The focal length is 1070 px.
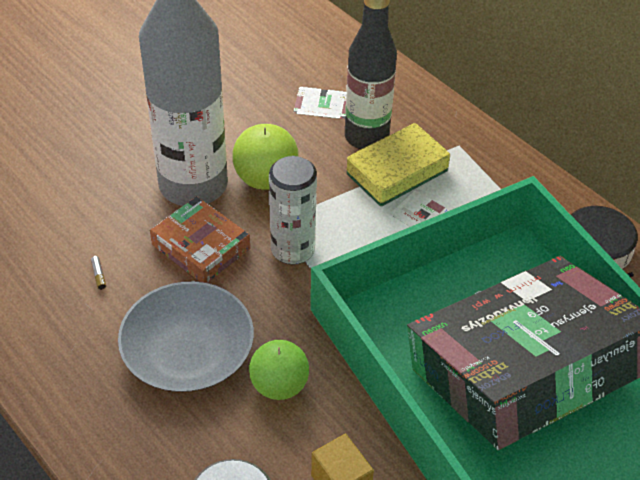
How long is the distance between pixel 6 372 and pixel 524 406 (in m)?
0.553

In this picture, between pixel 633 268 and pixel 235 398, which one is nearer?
pixel 235 398

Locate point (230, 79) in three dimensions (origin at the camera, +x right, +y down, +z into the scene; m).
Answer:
(-0.124, -0.223, 1.493)

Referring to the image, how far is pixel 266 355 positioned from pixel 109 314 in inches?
8.37

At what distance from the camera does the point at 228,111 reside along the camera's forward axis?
1.449 m

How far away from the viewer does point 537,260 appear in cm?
128.0

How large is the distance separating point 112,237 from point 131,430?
0.894 ft

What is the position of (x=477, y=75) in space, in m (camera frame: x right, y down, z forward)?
(0.279, -0.291, 1.901)

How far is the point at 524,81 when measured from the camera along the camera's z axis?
5.947ft

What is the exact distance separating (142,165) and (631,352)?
65.1cm

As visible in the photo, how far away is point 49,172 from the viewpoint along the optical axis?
1367 mm

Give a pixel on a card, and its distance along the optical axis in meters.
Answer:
(320, 103), 1.463 meters

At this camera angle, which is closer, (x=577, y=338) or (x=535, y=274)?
(x=577, y=338)

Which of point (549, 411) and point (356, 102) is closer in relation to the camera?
point (549, 411)

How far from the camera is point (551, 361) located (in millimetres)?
1055

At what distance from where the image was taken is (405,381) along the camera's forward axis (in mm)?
1163

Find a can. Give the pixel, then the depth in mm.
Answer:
[293, 209], 1195 mm

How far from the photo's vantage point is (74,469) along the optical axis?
109.1 centimetres

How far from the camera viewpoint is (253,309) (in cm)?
123.0
